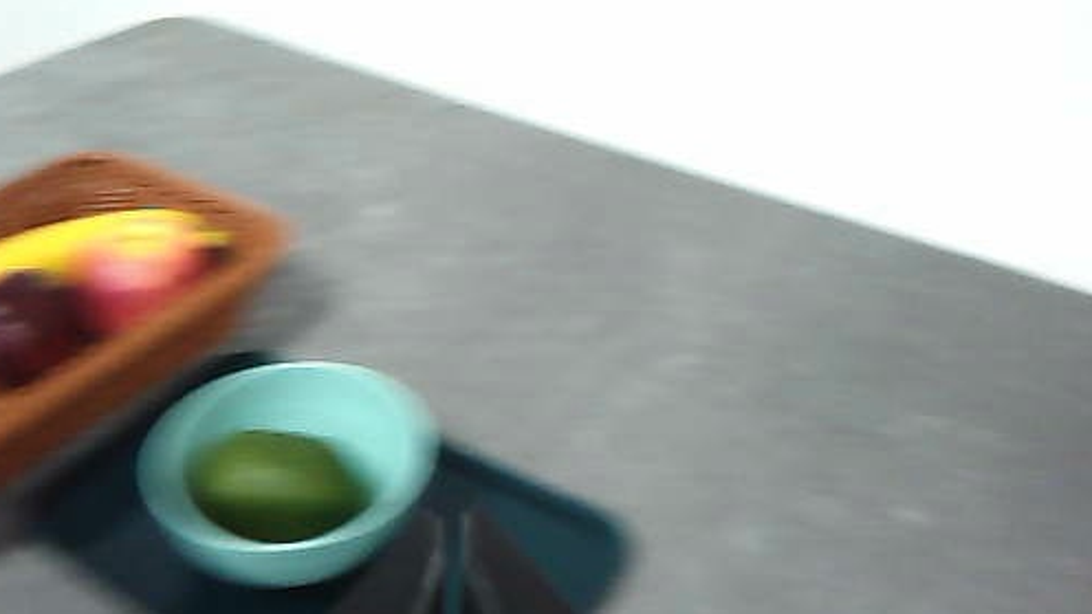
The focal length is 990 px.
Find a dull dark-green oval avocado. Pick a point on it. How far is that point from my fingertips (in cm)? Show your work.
Where the fingertips would meet: pixel (454, 545), depth ~ 12.3 cm
Dull dark-green oval avocado: pixel (269, 483), depth ~ 44.1 cm
Forward = object depth - fingertip depth = 44.1 - 12.3 = 31.8 cm
Right of the fingertips ~ -8.0 cm
Down from the fingertips ~ 4.9 cm
Distance = sqrt(forward**2 + right**2 + down**2) = sqrt(31.8**2 + (-8.0)**2 + 4.9**2) = 33.2 cm
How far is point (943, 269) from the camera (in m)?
0.691
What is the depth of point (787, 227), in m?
0.729
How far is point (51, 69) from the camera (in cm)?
92.4
